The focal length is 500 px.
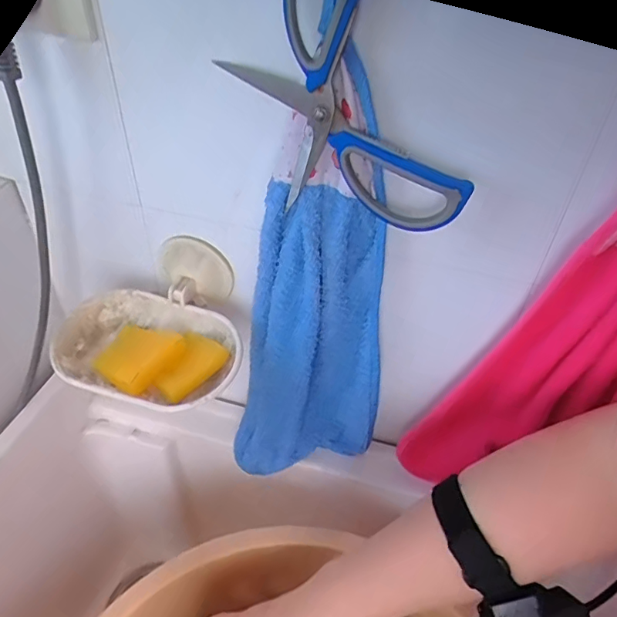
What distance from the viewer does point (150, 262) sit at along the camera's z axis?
0.441 m

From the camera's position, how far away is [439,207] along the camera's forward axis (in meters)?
0.307

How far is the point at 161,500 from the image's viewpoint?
1.952ft

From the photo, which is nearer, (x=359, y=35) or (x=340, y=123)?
(x=340, y=123)

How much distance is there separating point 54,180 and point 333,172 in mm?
243

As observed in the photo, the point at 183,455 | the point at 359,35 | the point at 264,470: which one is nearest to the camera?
the point at 359,35

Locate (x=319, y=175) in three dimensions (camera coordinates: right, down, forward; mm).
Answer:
(7, -85, 323)

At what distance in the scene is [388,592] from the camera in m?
0.326

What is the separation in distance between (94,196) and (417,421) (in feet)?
1.098

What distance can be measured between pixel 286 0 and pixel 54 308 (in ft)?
1.328

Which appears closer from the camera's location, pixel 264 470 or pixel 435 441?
pixel 435 441

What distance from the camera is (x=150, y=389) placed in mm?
369

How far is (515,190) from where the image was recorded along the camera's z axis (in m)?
0.315

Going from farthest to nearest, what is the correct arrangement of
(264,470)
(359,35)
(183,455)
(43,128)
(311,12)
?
1. (183,455)
2. (264,470)
3. (43,128)
4. (359,35)
5. (311,12)

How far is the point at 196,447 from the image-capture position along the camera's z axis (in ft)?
1.741

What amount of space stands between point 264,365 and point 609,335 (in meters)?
0.251

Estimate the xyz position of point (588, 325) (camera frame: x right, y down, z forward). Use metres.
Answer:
(0.182, 0.011, 0.328)

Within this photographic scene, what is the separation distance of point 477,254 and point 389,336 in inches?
5.92

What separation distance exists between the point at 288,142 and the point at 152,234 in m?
0.162

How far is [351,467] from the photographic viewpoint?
496 millimetres

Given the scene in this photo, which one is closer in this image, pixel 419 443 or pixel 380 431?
pixel 419 443

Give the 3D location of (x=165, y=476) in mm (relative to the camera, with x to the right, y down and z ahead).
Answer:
(-160, 188, 566)

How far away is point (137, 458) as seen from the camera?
54.9cm
